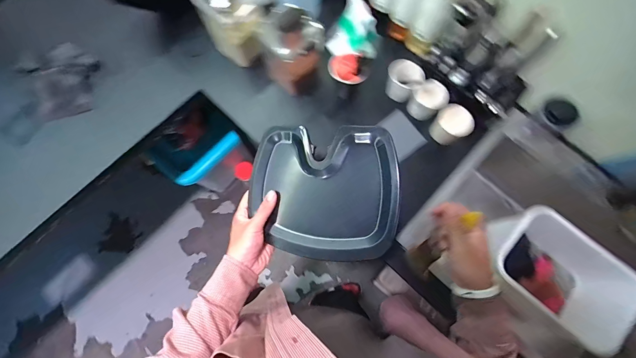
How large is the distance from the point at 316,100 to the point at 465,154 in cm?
44.3

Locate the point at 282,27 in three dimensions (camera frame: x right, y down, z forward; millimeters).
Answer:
(-77, -331, 629)

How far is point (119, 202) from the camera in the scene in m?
1.565

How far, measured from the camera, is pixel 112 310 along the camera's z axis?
146.9cm

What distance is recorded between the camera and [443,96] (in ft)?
2.174

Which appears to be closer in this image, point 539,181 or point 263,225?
point 263,225

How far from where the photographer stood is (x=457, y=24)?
596 millimetres

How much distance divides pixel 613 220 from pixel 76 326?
7.067ft

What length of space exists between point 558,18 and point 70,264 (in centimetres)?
213.8

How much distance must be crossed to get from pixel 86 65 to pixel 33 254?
131.5 centimetres

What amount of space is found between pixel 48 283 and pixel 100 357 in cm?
48.1

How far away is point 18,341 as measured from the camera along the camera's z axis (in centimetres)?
144.2

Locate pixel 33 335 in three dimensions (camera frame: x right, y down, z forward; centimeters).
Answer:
(-144.8, 79.5, 146.5)

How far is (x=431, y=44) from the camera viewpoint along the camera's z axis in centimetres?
69.1

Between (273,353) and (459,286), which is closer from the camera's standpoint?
(273,353)

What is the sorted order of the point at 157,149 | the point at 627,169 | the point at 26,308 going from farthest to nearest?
the point at 26,308, the point at 157,149, the point at 627,169

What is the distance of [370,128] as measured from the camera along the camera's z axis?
0.408m

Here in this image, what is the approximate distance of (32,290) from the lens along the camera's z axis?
1.477m

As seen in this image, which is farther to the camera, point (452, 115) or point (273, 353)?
point (452, 115)

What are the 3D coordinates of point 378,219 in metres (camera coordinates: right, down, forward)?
(0.084, 0.056, 0.400)

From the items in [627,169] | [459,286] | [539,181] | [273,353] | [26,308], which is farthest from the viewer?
[26,308]

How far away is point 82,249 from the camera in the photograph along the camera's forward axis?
154.7cm

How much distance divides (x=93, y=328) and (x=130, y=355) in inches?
9.37
